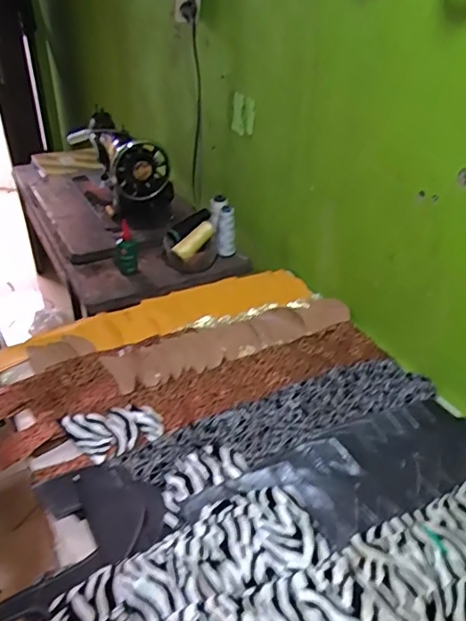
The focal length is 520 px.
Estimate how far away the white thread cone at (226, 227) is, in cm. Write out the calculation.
Opposite edges: (224, 205), (227, 257)
Real span ≈ 12.0 cm
Span in pixels = sqrt((227 - 224)^2 + (257 - 205)^2) = 52 px
Distance from the camera = focal length * real span / span in pixels = 520 * 12.0 / 52 = 120.0 cm
